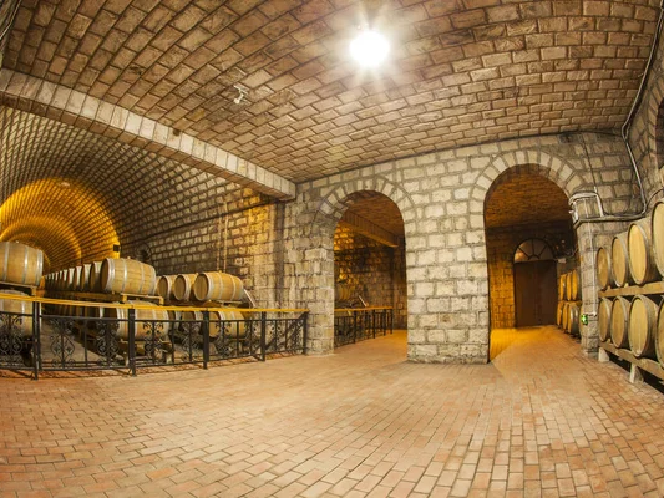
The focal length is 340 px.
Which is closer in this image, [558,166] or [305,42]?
[305,42]

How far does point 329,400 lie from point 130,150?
9570 millimetres

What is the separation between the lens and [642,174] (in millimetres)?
5867

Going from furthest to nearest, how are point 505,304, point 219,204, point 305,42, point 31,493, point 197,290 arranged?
point 505,304
point 219,204
point 197,290
point 305,42
point 31,493

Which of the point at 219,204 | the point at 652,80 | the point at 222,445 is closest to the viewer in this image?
the point at 222,445

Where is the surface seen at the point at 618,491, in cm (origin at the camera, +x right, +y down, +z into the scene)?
(166, 141, 206)

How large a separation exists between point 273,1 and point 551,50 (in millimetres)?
3364

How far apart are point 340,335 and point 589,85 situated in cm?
904

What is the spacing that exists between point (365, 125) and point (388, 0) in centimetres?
243

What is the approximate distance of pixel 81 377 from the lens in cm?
454

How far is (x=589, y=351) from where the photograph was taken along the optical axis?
591cm

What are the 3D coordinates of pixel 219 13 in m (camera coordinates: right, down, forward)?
(-1.18, -2.48, 3.56)

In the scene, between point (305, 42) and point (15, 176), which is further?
point (15, 176)

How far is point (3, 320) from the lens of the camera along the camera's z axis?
455 cm

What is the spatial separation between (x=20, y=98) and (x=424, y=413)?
628 cm

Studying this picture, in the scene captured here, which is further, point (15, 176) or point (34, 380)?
point (15, 176)

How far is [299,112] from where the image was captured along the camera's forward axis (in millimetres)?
5465

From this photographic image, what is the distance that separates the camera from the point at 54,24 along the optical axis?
144 inches

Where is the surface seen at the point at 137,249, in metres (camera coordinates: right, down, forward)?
(-8.24, 0.03, 14.20)

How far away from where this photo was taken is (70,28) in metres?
3.73

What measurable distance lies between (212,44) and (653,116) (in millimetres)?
6089

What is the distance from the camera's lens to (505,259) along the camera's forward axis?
13.9 m

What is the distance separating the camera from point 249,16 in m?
3.63
